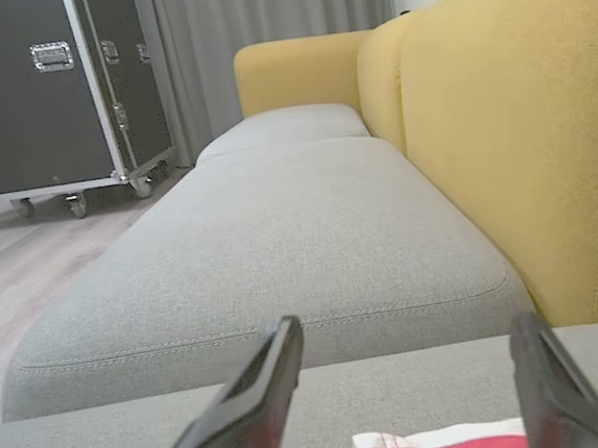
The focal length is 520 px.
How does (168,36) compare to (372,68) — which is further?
(168,36)

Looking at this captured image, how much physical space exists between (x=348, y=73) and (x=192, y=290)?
2.17 m

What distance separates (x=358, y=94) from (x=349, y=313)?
7.148 feet

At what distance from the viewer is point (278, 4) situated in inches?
130.53

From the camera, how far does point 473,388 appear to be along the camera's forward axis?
0.29m

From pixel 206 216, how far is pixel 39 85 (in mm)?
1952

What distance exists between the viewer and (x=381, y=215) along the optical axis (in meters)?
0.71

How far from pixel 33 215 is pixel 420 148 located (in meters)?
2.22

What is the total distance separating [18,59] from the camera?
2.41 meters

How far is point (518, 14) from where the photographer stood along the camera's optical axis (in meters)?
0.57

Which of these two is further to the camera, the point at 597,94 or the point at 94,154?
the point at 94,154

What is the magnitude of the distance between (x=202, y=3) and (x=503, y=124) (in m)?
3.06

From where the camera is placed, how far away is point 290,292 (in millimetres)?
537

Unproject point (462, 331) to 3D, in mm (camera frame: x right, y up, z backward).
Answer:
(162, -107, -489)

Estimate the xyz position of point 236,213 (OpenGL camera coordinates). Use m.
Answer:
(-0.088, 0.014, -0.795)

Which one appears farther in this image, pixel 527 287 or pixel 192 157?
pixel 192 157

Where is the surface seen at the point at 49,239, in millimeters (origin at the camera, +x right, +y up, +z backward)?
(-999, -73, -2323)

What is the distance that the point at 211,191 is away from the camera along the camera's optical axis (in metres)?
0.98

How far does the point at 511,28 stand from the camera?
1.914 ft

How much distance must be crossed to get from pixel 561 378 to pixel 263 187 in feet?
2.87

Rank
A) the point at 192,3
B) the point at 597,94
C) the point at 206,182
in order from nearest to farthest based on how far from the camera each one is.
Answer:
the point at 597,94
the point at 206,182
the point at 192,3

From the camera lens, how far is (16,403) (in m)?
0.52

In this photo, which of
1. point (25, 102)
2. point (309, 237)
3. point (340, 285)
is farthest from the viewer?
point (25, 102)
